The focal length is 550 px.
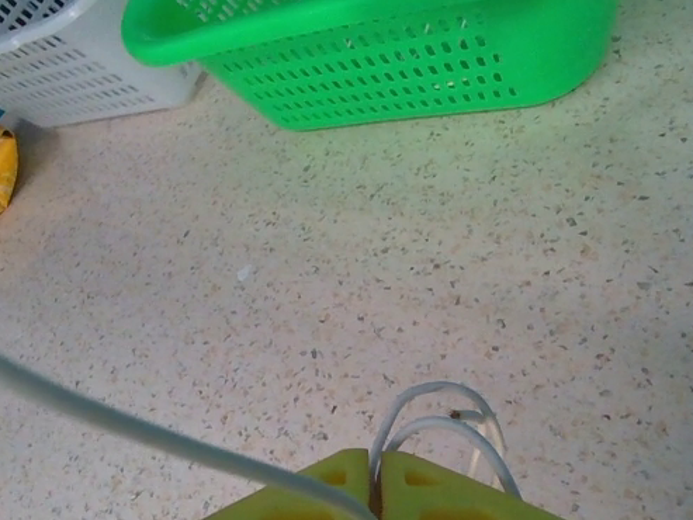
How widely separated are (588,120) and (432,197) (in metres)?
0.08

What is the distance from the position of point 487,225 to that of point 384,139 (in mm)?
88

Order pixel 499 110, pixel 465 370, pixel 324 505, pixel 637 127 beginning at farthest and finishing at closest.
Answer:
1. pixel 499 110
2. pixel 637 127
3. pixel 465 370
4. pixel 324 505

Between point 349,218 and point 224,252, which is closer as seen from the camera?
point 349,218

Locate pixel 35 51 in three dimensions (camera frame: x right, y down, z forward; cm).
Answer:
(-19.6, -13.2, 35.8)

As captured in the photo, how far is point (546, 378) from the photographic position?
0.19m

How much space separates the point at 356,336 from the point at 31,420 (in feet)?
0.67

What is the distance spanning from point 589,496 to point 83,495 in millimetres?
231

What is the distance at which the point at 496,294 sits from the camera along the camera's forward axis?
22.0 centimetres

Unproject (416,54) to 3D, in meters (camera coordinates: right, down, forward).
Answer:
(0.030, -0.088, 0.237)

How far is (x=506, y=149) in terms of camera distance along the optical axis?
257mm

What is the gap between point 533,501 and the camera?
17.4 cm

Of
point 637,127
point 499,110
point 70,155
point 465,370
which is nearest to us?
point 465,370

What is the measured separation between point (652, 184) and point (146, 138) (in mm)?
350

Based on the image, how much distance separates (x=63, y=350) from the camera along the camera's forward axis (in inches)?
13.19

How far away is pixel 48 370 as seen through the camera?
1.091ft

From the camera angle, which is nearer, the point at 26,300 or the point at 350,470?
the point at 350,470

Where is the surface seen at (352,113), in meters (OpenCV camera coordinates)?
(0.003, -0.078, 0.295)

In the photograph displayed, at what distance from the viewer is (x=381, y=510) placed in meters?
0.07

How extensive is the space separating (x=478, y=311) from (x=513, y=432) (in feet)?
0.17

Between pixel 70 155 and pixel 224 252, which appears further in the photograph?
pixel 70 155

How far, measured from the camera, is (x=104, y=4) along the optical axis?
324mm

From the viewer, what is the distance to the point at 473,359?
0.21m
